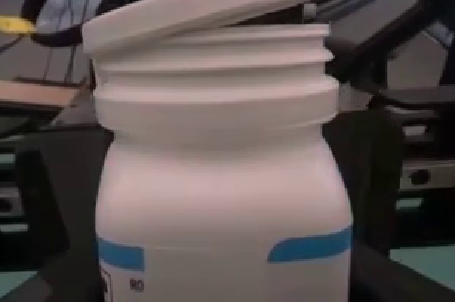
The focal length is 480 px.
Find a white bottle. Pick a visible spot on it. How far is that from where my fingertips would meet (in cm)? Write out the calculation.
Where the fingertips would meet: at (211, 236), depth ≈ 11.0 cm
White bottle: at (224, 209), depth ≈ 6.5 cm
Ahead = object depth − fingertip depth = 6.5 − 11.0 = -4.5 cm
Right of the fingertips ≈ -0.2 cm
Down from the fingertips ≈ -1.1 cm
Distance = √(ahead² + right² + down²) = √((-4.5)² + (-0.2)² + (-1.1)²) = 4.6 cm
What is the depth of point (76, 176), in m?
0.14
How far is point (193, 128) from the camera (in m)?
0.07
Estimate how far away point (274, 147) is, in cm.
6.8
